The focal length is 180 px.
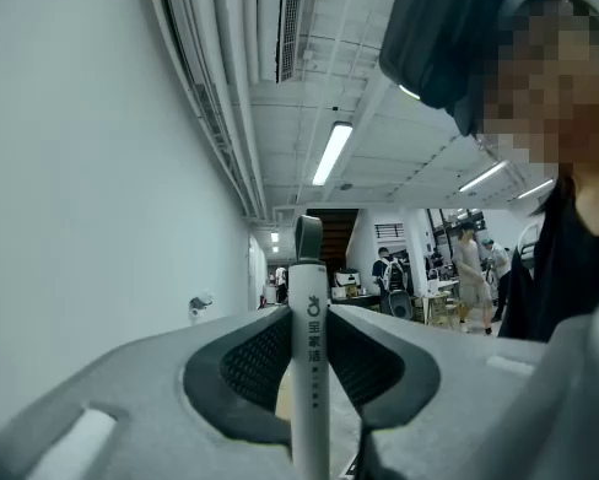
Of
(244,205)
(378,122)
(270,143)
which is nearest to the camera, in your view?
(378,122)

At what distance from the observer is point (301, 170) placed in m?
2.869

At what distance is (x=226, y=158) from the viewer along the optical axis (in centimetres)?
211.1

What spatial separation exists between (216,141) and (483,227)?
6.191 m

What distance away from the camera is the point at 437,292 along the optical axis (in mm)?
2985

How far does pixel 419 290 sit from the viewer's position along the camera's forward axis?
3.421m

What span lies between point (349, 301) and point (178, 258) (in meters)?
2.455

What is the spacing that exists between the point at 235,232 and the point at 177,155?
209.1 cm

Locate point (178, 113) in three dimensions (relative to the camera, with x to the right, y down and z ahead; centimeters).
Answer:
(-97.8, -96.5, 112.2)

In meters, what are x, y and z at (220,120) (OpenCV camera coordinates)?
(-0.771, -1.108, 1.476)

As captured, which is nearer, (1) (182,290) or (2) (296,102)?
(1) (182,290)

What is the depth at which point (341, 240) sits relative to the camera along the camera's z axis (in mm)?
4423

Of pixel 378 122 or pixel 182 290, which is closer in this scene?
pixel 182 290

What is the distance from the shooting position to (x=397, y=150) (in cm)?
238.6

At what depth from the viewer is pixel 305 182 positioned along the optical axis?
3.266 metres

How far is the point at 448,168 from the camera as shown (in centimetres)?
279.0

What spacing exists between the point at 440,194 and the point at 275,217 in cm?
412.8

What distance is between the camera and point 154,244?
1.030m

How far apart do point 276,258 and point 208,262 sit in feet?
9.274

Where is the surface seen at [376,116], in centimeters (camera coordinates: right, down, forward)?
(89.4, -143.5, 176.6)

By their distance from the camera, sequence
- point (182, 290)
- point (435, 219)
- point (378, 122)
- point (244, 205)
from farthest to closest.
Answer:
1. point (435, 219)
2. point (244, 205)
3. point (378, 122)
4. point (182, 290)

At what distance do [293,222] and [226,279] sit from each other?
7.038ft

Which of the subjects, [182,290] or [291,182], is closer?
[182,290]
